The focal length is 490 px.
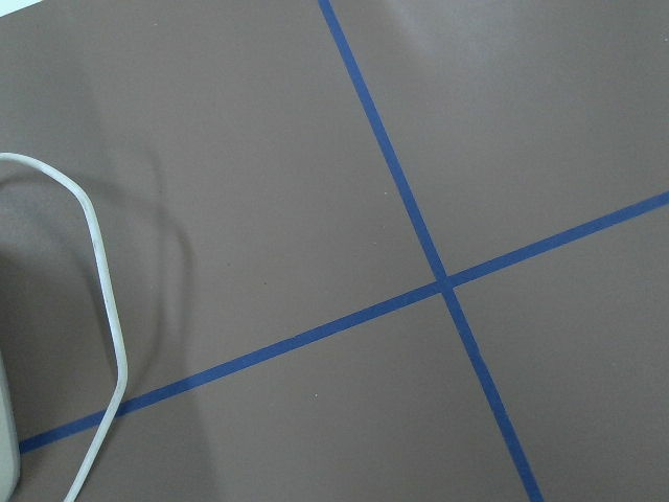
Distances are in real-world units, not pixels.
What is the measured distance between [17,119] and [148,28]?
5.89 inches

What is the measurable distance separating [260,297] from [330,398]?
10.1 cm

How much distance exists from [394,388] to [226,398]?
138mm

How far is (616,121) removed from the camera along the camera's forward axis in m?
0.418

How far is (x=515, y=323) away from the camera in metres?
0.395

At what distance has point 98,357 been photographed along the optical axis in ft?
1.343

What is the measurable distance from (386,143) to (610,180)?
19.2 centimetres

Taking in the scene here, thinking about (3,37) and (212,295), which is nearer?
(212,295)

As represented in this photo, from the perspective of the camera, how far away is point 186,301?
0.413m

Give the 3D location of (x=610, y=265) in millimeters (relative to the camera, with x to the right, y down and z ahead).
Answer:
(227, 10, 398)

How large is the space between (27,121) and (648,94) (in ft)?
1.840

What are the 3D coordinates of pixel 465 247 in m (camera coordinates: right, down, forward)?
(0.110, -0.005, 0.407)

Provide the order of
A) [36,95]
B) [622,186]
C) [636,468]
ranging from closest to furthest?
[636,468], [622,186], [36,95]

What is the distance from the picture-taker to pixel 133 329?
1.351 feet

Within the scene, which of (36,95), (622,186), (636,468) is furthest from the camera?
(36,95)

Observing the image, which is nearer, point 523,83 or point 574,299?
point 574,299

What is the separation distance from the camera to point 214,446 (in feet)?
1.285

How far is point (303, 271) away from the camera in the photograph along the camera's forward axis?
1.351 ft

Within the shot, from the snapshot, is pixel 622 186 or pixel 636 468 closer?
pixel 636 468

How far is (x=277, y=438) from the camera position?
0.390 metres

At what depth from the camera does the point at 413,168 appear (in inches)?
16.61

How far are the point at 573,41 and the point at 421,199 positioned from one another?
20.0 centimetres

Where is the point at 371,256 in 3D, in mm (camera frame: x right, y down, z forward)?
(31, 3, 411)
